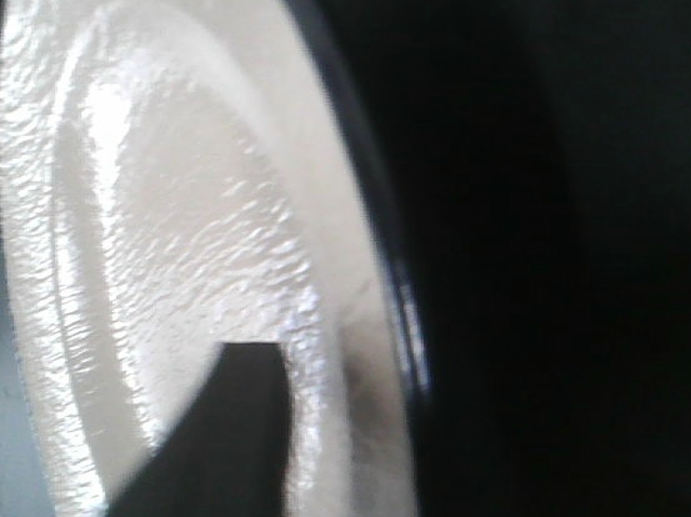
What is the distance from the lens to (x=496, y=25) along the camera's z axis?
11.1cm

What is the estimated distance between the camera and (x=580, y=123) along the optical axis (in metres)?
0.108

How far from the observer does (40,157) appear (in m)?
0.210

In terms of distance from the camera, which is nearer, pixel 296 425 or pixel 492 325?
pixel 492 325

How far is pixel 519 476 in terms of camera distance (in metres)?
0.100

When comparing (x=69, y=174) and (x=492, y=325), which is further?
(x=69, y=174)

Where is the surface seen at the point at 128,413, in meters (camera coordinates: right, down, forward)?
(-0.074, 0.053, 0.215)

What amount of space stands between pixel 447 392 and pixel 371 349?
0.014 meters

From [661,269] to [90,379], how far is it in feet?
0.621

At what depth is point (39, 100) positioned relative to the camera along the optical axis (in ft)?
0.653

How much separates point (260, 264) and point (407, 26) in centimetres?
6.3

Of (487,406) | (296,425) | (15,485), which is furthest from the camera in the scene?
(15,485)

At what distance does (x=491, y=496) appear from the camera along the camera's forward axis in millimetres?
99

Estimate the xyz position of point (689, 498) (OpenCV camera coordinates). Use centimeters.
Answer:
(4.8, 3.4, 8.9)

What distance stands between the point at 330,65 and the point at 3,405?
56.2 centimetres

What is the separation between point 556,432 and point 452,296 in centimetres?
2.6

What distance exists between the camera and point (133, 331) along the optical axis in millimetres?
211

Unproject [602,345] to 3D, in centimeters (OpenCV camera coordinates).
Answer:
(4.5, 1.5, 11.0)

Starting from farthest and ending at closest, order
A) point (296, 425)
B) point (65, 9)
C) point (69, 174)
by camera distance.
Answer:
1. point (69, 174)
2. point (65, 9)
3. point (296, 425)

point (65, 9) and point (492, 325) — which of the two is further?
point (65, 9)

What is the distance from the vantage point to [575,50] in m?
0.106

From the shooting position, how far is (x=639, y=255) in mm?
105

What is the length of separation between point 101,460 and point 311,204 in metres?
0.156
